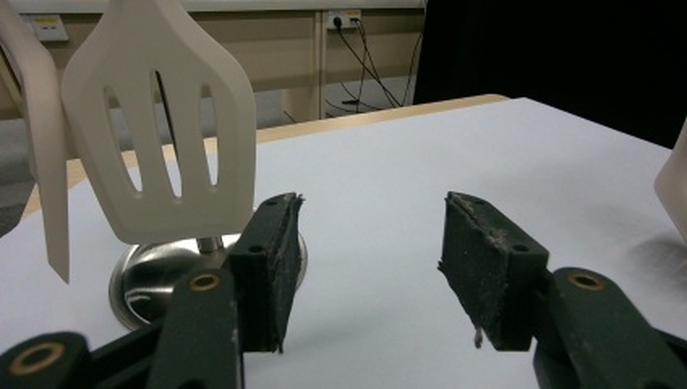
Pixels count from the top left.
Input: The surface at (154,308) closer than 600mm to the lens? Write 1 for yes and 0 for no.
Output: 1
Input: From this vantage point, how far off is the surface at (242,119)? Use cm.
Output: ~16.0cm
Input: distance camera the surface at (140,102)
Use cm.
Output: ~15.1cm
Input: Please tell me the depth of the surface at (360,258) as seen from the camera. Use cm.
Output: ~29.8cm
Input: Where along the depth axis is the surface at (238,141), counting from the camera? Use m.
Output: ~0.163m
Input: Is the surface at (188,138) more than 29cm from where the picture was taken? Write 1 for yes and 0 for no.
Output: 0
